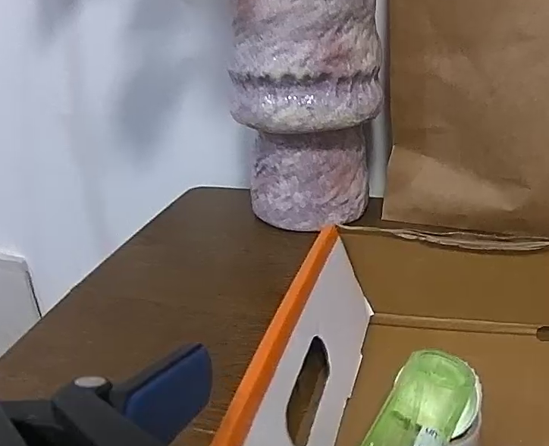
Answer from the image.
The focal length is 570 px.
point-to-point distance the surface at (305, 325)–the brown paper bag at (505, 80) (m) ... 0.282
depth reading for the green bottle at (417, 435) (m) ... 0.203
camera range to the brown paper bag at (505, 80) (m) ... 0.421
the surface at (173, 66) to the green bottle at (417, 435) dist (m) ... 0.501
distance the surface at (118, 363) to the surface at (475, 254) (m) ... 0.232
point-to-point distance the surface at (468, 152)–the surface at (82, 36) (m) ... 0.465
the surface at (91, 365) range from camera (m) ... 0.346
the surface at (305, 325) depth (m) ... 0.269
